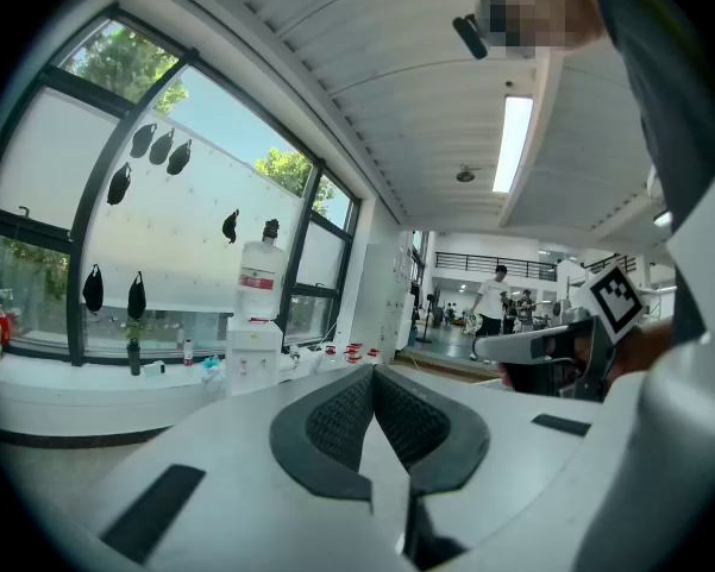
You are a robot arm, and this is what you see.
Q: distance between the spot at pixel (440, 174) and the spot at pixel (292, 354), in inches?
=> Looks like 111.4 inches.
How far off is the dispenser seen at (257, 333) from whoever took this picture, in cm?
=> 88.3 centimeters, roughly.
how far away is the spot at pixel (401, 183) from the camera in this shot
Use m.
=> It's 2.459 meters away.
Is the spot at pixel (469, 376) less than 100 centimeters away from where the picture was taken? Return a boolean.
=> false
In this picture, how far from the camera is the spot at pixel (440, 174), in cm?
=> That's 200.6 centimeters.
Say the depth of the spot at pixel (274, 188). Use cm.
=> Its depth is about 148.2 centimeters.
